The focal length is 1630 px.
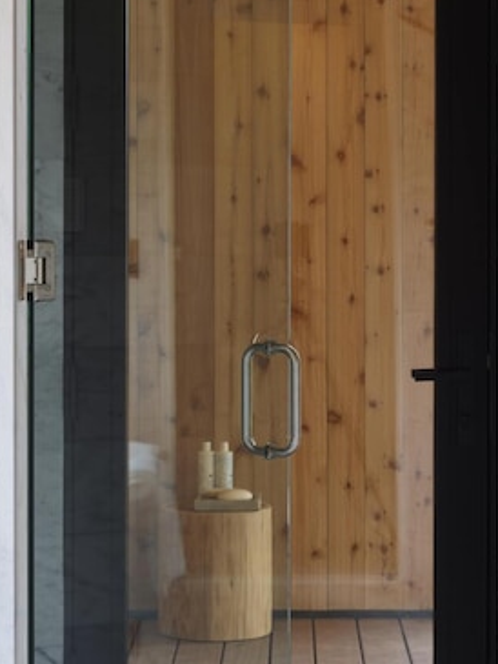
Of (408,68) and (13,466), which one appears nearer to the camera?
(13,466)

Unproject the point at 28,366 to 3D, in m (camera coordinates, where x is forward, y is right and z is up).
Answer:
(2.89, -0.39, -0.06)

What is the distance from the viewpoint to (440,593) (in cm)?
381

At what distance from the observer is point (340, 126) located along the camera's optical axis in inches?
149

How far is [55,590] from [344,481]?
109 cm

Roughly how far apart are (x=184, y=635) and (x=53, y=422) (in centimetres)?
53

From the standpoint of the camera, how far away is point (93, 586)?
298 cm

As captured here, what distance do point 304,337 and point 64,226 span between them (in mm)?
1041

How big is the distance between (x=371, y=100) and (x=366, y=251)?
35 centimetres

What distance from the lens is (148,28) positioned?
3035mm

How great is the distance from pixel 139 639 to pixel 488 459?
1111mm

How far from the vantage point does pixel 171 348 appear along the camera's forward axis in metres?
3.09

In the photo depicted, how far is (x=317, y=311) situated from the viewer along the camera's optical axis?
151 inches

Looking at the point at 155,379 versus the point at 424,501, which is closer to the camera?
the point at 155,379

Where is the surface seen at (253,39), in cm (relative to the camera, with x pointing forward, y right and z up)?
(324, 1, 58)

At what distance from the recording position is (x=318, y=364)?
12.6ft

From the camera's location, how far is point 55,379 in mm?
2916

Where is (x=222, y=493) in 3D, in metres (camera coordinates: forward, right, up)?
(3.22, -0.05, -0.32)

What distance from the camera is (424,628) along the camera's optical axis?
150 inches

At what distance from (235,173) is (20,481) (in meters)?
0.75

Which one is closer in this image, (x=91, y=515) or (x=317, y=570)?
(x=91, y=515)
